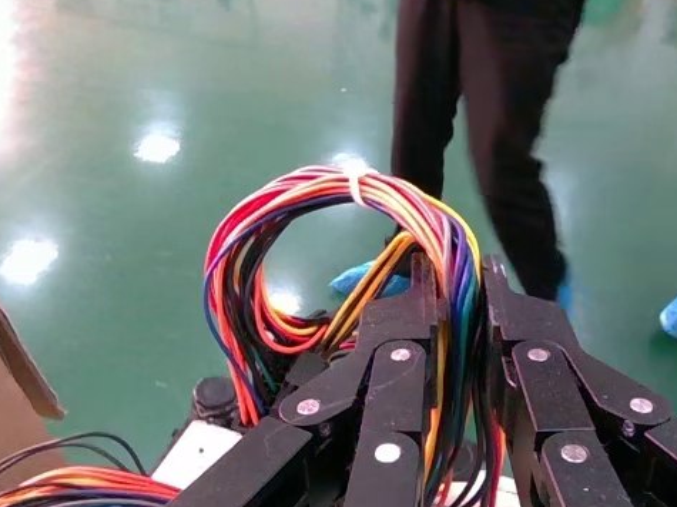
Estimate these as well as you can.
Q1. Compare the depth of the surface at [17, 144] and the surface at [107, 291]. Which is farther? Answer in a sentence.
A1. That's the surface at [17, 144].

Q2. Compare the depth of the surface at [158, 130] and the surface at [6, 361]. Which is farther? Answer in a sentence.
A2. That's the surface at [158, 130].

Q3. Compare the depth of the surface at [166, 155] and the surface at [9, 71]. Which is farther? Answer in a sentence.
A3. That's the surface at [9, 71].

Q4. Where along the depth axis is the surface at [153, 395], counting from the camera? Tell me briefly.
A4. Somewhere near 4.9 ft.

